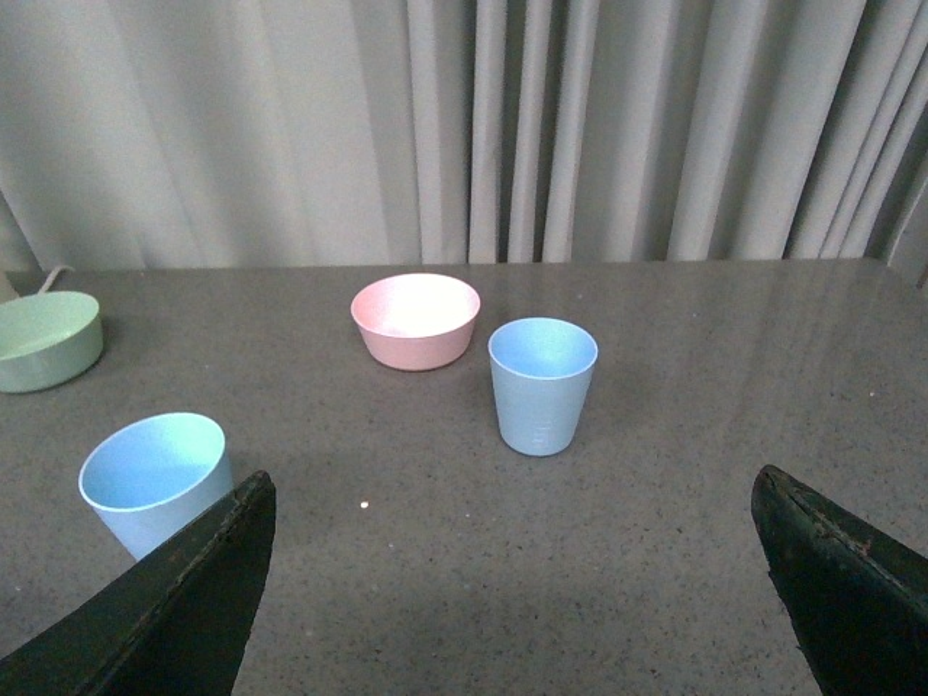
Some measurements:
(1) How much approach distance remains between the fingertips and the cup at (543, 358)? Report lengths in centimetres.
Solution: 31.0 centimetres
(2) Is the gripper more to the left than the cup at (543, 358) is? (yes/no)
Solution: Yes
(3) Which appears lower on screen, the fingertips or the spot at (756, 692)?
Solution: The spot at (756, 692)
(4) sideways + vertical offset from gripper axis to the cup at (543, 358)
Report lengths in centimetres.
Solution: 5.2 centimetres right and 15.7 centimetres down
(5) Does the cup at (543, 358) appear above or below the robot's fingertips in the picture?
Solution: Above
